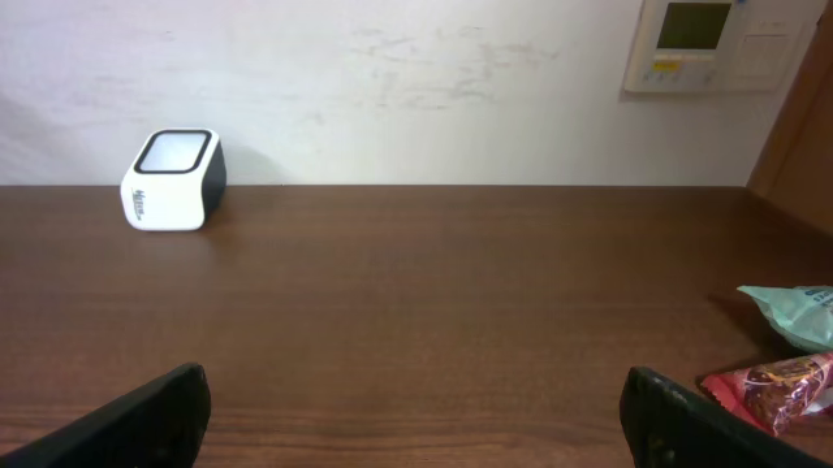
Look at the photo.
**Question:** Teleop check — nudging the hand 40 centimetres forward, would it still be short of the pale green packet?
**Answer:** no

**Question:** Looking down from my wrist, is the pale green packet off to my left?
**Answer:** no

